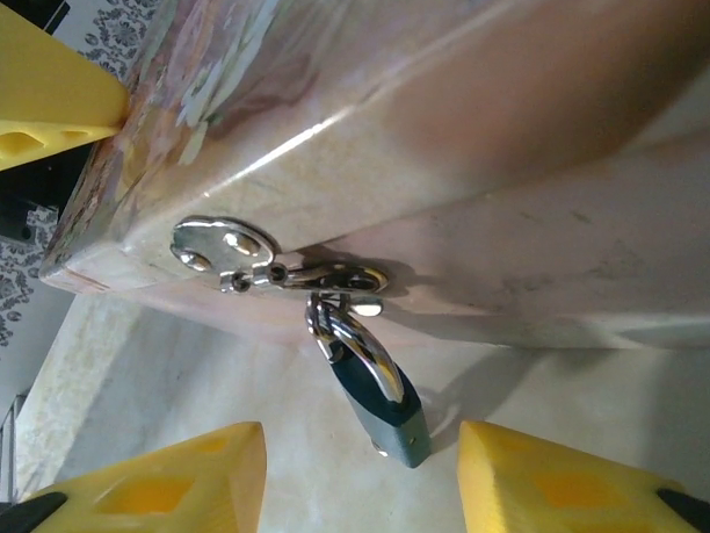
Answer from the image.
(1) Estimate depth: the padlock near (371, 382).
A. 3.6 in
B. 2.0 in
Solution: A
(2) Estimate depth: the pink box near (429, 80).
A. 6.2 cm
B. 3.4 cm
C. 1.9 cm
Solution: B
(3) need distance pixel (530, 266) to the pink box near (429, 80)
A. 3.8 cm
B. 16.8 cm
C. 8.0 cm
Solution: A
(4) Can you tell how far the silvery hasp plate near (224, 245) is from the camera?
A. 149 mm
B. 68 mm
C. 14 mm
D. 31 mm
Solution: B
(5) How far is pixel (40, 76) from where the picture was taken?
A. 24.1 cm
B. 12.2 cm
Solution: B
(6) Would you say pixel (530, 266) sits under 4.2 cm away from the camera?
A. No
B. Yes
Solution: A
